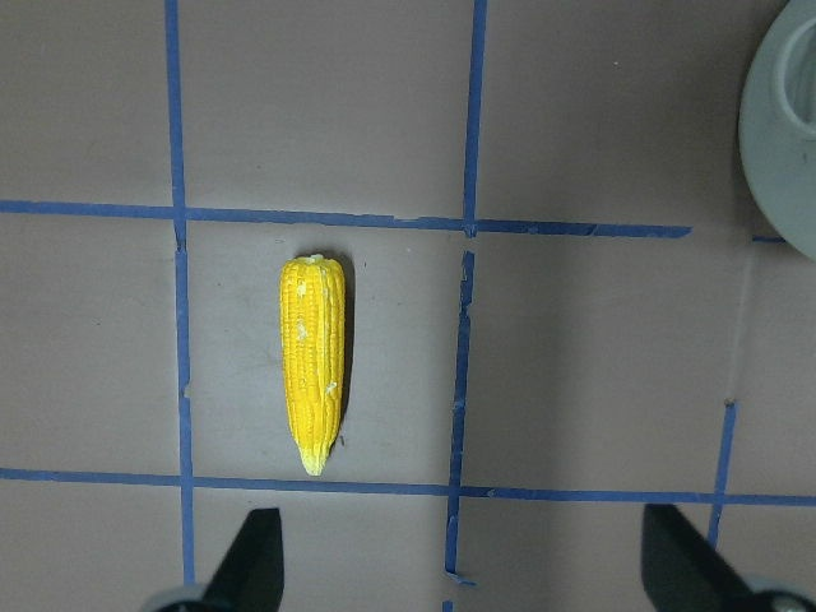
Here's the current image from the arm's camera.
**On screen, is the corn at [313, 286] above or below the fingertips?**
Above

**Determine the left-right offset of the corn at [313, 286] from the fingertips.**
8.9 cm to the left

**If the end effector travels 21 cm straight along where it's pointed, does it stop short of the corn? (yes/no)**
Yes

